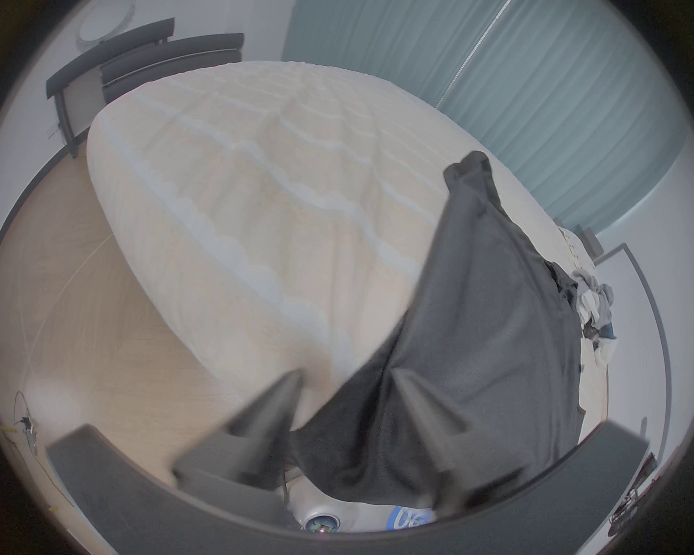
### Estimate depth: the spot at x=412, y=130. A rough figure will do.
around 31cm

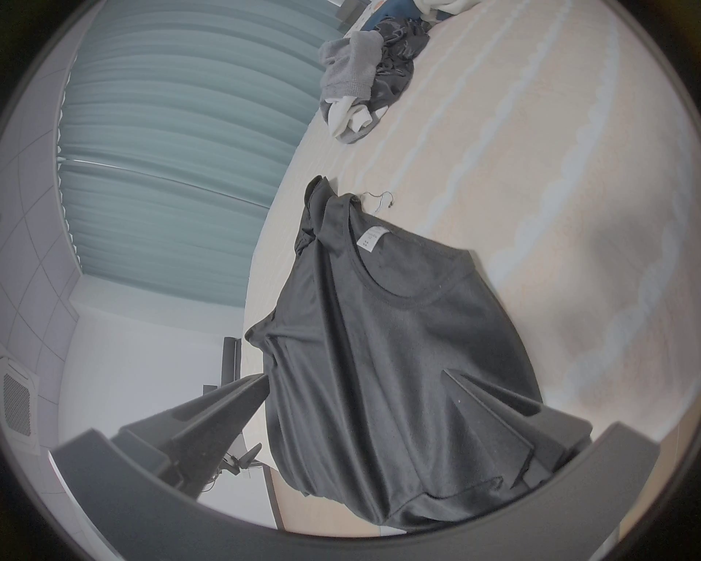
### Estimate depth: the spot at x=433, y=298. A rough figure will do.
around 13cm

